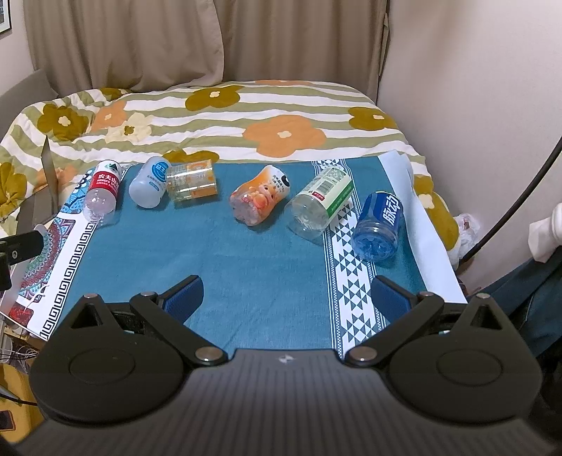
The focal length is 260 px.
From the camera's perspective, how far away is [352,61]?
1.306m

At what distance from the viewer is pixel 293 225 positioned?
0.387 metres

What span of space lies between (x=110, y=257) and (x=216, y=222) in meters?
0.184

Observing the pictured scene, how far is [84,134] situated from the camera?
0.970 meters

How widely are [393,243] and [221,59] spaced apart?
1246 mm

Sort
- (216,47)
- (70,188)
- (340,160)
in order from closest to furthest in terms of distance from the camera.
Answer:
(340,160) → (70,188) → (216,47)

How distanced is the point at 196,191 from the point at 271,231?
13.5 cm

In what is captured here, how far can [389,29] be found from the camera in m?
1.050

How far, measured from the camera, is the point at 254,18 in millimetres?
1097

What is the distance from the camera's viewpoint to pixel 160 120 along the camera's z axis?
99.7 centimetres

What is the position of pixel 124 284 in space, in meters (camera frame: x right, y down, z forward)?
(-0.227, 0.098, 0.310)

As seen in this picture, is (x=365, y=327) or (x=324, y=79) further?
(x=324, y=79)

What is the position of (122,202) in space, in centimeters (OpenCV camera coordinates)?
(-29.8, -2.3, 41.5)

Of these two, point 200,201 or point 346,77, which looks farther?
point 346,77

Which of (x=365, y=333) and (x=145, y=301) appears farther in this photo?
(x=365, y=333)

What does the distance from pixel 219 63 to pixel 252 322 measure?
50.09 inches

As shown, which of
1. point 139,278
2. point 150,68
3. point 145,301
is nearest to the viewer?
point 145,301

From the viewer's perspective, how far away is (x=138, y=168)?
0.482m

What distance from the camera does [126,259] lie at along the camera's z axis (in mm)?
338

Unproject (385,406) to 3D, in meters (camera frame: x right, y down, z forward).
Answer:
(0.019, 0.037, 0.038)

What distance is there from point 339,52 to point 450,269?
4.643 ft

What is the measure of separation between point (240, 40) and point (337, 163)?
44.67 inches

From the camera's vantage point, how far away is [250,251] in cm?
36.0
